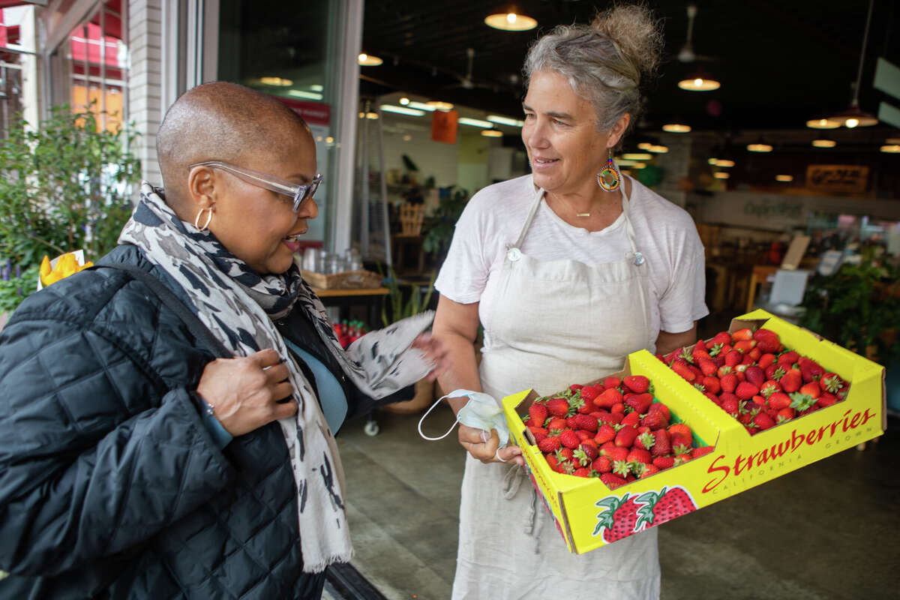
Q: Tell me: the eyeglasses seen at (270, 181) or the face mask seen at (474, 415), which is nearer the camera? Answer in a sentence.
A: In this photo, of the eyeglasses seen at (270, 181) and the face mask seen at (474, 415), the one closer to the camera is the eyeglasses.
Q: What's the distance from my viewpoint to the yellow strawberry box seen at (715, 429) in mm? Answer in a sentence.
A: The distance between the lens and the yellow strawberry box seen at (715, 429) is 1204 millimeters.
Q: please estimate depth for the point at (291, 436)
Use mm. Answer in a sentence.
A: In camera coordinates, the point at (291, 436) has a depth of 1055 millimeters.
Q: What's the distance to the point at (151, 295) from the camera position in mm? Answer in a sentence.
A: The point at (151, 295) appears at a camera distance of 1000 millimeters.
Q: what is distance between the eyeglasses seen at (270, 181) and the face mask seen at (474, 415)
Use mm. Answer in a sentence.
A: From the eyeglasses seen at (270, 181) to the face mask seen at (474, 415) it is 537 millimeters.
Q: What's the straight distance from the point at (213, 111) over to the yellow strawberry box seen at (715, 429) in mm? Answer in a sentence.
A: The point at (213, 111) and the yellow strawberry box seen at (715, 429) sit about 817 millimeters from each other.
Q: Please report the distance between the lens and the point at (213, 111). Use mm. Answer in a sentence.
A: The point at (213, 111) appears at a camera distance of 1065 millimeters.
